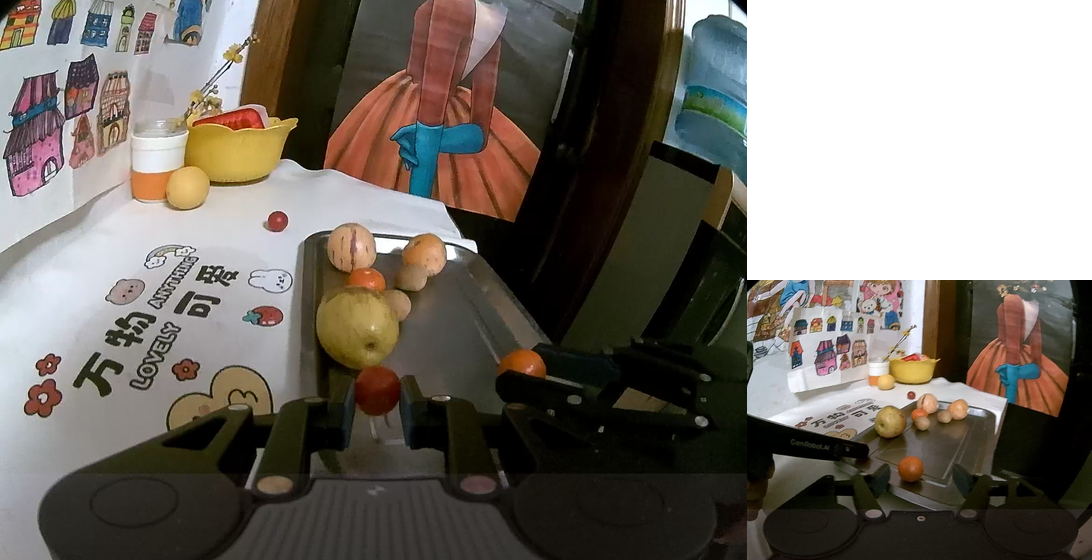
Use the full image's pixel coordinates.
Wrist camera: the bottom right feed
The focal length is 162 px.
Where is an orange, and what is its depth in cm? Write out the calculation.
Position in the image: (910, 468)
Opposite edges: (908, 456), (913, 482)
Size in the image = √((913 - 908)² + (482 - 456)²) = 26 px
True size ≈ 2.9 cm
Distance = focal length × true size / size in the image = 162 × 2.9 / 26 = 18.1 cm
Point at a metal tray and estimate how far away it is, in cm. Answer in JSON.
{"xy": [941, 443], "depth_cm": 26.1}
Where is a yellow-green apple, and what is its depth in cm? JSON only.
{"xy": [890, 421], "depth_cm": 24.3}
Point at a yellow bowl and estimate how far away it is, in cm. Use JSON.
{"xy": [912, 369], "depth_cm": 56.9}
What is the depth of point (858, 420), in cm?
32.8
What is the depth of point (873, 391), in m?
0.53
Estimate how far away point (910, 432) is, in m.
0.29
